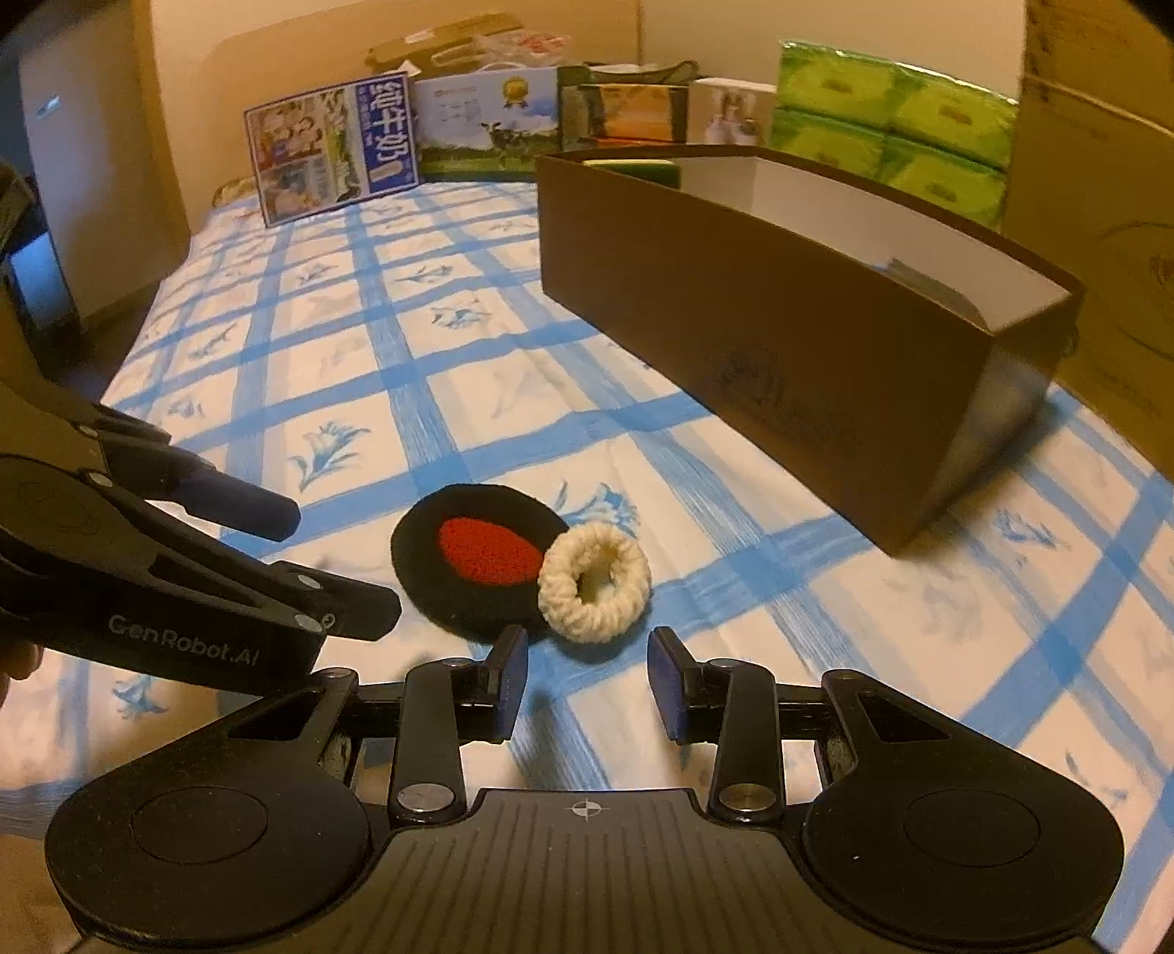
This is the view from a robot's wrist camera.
the cream chenille scrunchie grasp width (centimeters) = 4.2
line length the cream chenille scrunchie seen at (593, 581) to the brown box seen at (866, 332) (centimeters) = 14.7
measured depth of the cream chenille scrunchie (centimeters) = 20.3
the brown box seen at (866, 332) depth (centimeters) = 19.3
